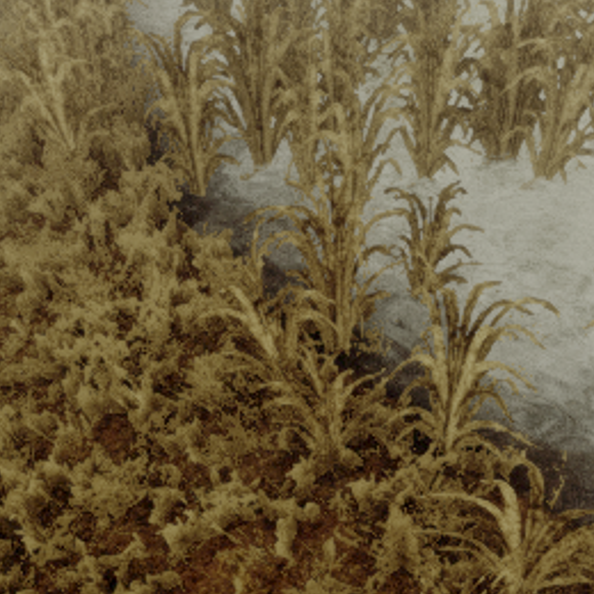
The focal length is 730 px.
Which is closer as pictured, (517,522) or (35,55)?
(517,522)

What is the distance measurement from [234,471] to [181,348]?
1.36 m

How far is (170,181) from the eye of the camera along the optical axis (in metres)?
6.64

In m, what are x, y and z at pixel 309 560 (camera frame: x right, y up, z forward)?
(0.05, -1.75, 4.90)

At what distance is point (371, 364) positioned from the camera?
5775 millimetres

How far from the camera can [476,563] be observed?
4.40 metres

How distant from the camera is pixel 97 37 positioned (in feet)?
24.9

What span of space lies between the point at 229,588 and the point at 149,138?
4781 mm

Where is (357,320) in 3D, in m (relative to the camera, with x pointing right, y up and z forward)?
(0.45, -0.19, 6.01)

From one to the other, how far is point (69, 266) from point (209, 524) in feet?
9.34

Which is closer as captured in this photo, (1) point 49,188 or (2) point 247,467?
(2) point 247,467

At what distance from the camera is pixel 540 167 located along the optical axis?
6614 mm

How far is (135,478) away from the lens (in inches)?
200

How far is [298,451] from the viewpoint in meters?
5.36

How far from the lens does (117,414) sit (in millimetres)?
5723

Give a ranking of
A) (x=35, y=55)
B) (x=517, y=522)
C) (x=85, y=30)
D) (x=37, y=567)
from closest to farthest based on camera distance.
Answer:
(x=517, y=522)
(x=37, y=567)
(x=35, y=55)
(x=85, y=30)

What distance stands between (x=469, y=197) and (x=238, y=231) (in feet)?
7.02

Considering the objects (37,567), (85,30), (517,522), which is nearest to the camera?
(517,522)

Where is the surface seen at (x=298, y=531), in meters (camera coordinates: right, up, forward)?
(-0.02, -1.59, 5.02)

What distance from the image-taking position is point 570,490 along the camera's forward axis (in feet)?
16.6

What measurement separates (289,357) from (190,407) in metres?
1.02

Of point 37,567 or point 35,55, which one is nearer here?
point 37,567

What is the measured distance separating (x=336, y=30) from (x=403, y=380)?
306 cm
